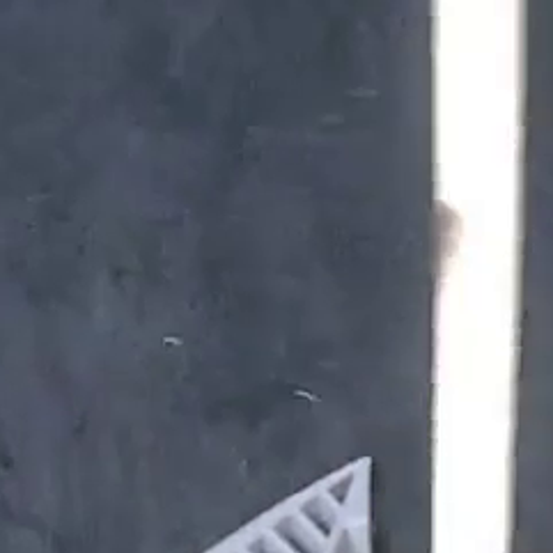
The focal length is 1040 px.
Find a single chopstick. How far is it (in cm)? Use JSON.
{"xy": [476, 209], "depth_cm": 18.2}
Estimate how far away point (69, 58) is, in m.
0.18
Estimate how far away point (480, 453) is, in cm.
19.1
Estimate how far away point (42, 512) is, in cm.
19.9
